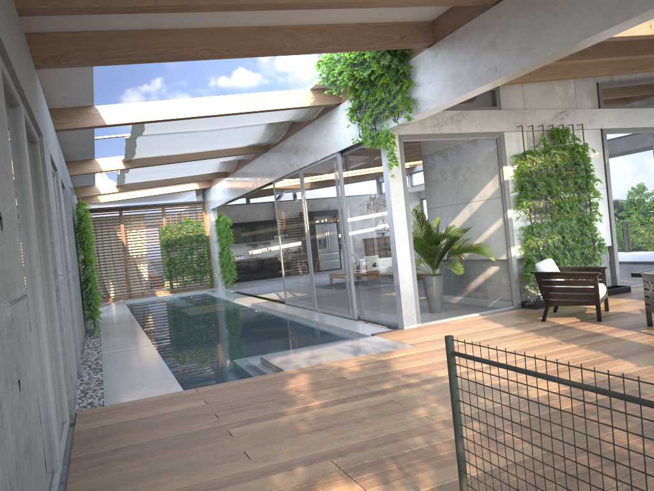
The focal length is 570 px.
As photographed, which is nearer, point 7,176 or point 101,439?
point 7,176

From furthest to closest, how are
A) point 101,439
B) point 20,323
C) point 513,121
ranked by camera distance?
point 513,121
point 101,439
point 20,323

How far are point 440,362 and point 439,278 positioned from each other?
254 cm

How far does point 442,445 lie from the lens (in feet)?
11.5

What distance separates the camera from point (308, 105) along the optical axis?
28.4 ft

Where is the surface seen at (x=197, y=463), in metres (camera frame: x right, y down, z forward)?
(-0.83, 1.39, 3.62)

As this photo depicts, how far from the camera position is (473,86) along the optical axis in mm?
5847

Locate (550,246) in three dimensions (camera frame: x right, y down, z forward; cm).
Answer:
(345, 1, 877)

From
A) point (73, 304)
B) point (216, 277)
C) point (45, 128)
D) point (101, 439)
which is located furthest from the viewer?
point (216, 277)

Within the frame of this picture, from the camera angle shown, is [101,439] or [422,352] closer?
[101,439]

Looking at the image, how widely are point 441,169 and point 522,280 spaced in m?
2.12

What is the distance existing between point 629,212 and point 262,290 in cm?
1042

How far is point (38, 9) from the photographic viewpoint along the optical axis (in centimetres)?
388

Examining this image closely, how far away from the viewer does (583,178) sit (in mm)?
8851

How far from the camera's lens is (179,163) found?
13103mm

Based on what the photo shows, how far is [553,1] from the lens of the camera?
4.77 meters

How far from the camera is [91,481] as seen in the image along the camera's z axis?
3501mm

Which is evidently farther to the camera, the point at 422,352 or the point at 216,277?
the point at 216,277

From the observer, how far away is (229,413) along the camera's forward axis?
4.63 metres

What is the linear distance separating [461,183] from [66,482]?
20.7 ft

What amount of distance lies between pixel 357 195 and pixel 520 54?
13.2 feet

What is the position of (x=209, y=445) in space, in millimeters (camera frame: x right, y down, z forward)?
(-817, 1387, 3925)

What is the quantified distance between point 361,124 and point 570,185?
3.51m
